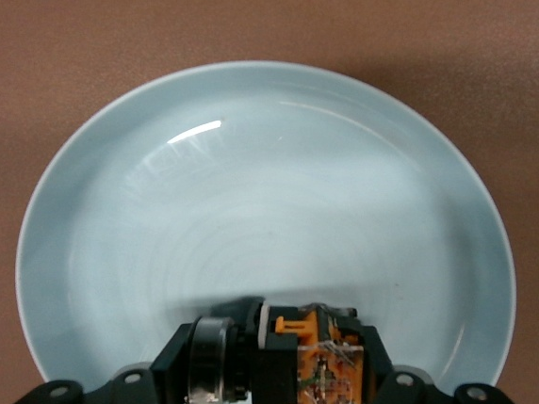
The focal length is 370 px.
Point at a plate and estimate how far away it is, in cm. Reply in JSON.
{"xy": [284, 183], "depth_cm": 13.9}
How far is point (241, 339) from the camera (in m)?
0.136
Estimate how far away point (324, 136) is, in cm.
13.2
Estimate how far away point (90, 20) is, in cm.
12.9
